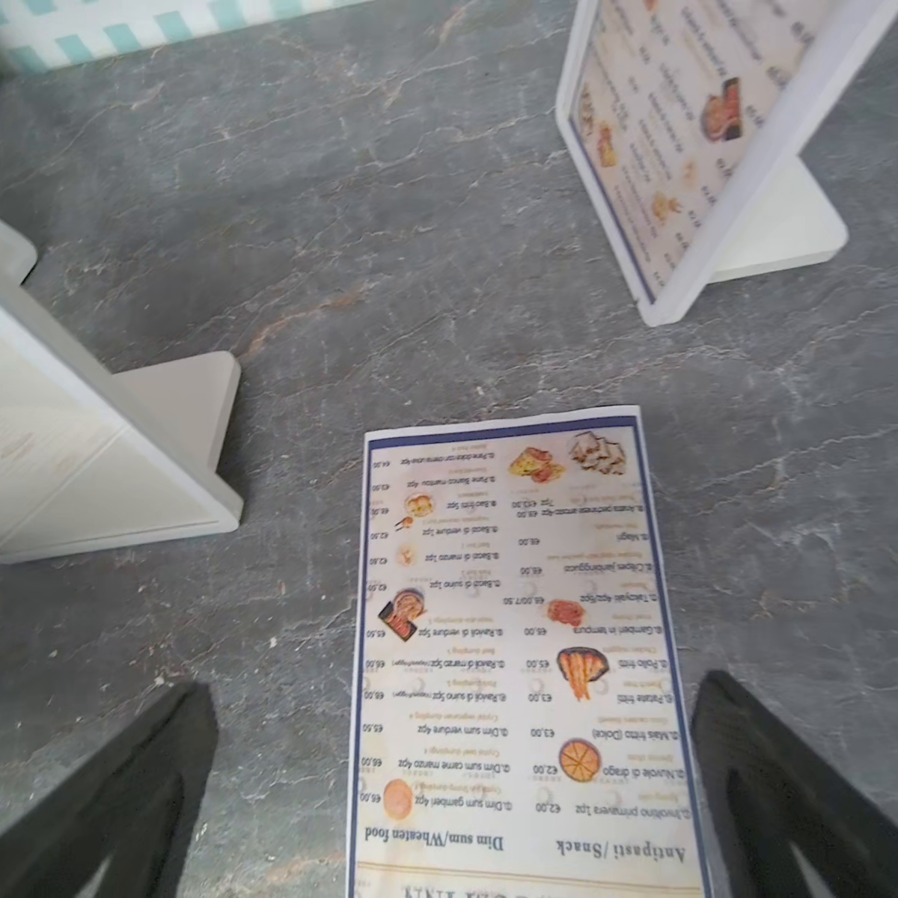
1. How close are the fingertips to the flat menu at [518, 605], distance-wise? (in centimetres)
14.7
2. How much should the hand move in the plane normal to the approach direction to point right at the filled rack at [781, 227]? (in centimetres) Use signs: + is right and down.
(17.5, -6.1)
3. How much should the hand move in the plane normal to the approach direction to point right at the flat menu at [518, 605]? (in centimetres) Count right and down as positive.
(3.2, 8.4)
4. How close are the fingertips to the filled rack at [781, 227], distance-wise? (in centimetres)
28.9
